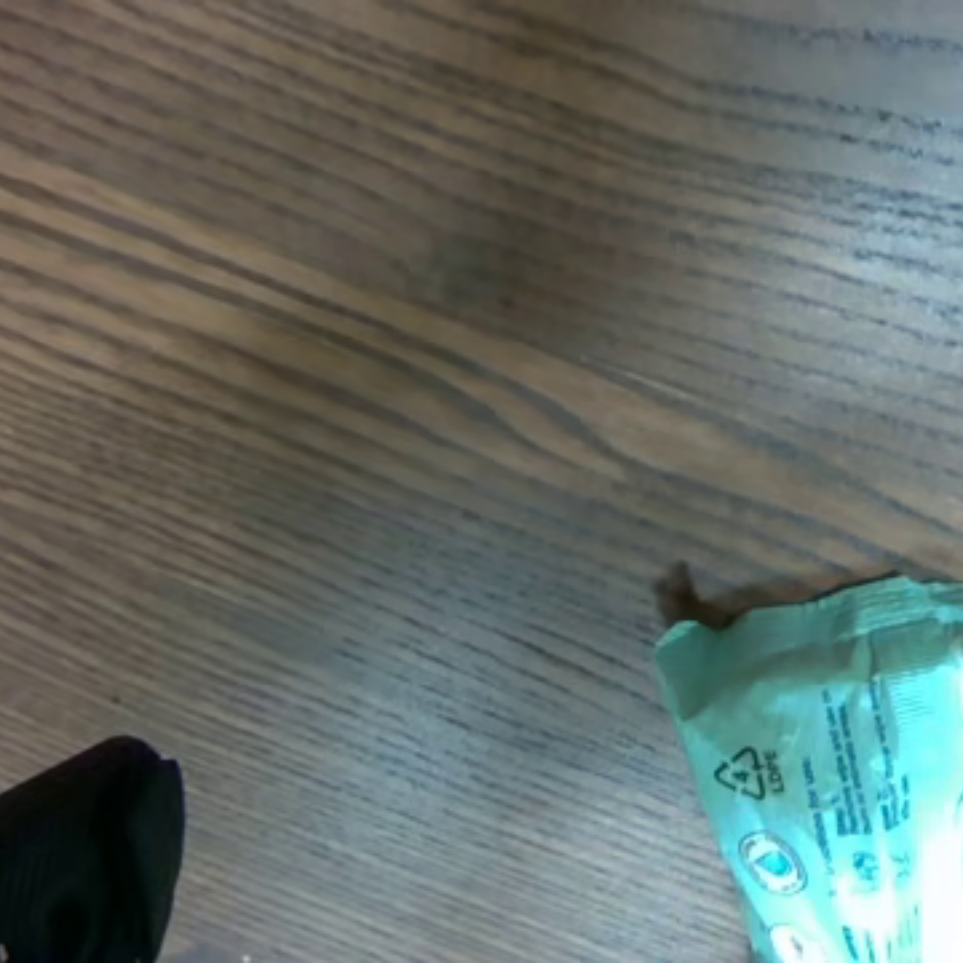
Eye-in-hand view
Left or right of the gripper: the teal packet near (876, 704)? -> From what I can see, right.
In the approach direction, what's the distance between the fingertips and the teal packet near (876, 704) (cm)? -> 4.4 centimeters.
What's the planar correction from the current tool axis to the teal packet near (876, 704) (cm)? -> You'd move 5.0 centimeters to the right and 2.6 centimeters down.
